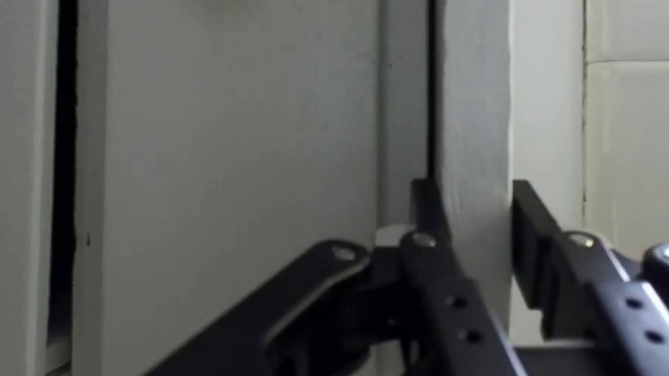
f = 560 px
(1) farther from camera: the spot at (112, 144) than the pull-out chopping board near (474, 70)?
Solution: yes
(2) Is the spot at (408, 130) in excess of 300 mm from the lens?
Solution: no
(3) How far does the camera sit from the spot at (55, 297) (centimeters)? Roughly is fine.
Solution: Maybe 26 cm.
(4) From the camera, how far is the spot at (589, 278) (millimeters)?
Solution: The depth is 106 mm.
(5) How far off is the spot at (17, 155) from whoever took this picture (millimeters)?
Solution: Depth: 227 mm.
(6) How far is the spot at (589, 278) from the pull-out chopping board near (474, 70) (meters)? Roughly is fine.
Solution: I'd say 0.07 m.
